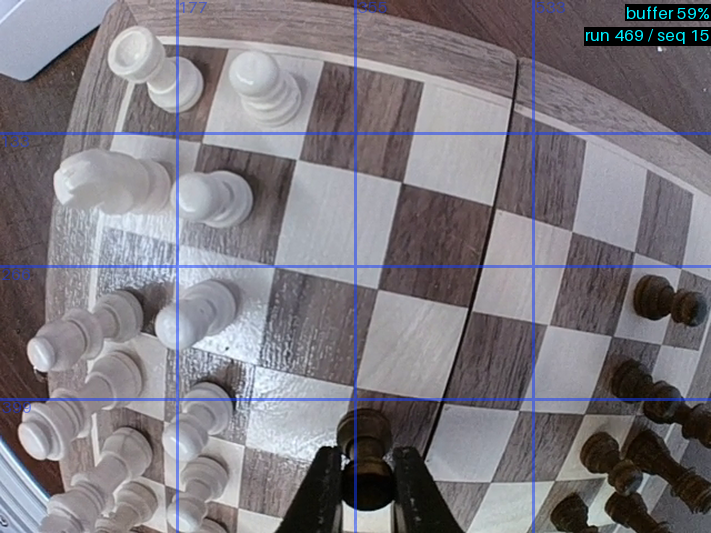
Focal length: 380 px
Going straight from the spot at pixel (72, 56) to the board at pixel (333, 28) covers 12.4 centimeters.
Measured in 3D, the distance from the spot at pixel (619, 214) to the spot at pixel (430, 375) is 8.3 centimeters.
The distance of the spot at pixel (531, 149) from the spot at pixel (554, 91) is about 2.3 centimeters.
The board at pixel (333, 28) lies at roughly 9.7 centimeters from the camera.
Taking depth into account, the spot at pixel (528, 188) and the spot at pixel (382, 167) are 4.4 centimeters apart.
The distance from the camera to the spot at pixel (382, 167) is 10.2 centimeters.
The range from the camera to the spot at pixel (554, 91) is 10.1 centimeters.
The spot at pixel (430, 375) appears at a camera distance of 10.9 centimeters.
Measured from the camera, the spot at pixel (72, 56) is 11.5 centimeters away.
